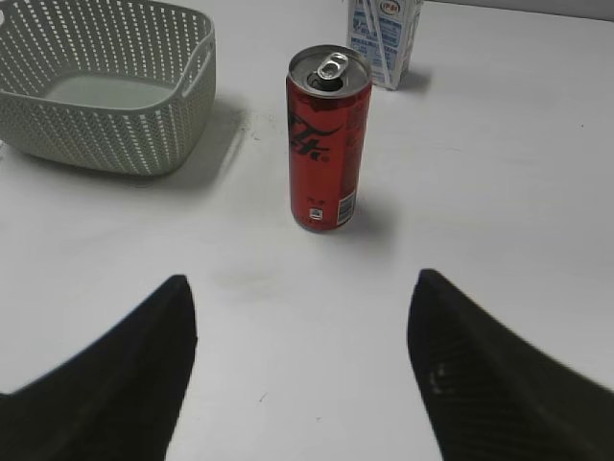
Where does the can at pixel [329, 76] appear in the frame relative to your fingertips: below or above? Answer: above
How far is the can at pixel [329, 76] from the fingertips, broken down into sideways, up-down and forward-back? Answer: right: 1.9cm; up: 3.0cm; forward: 20.0cm
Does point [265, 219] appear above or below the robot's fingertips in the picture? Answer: above
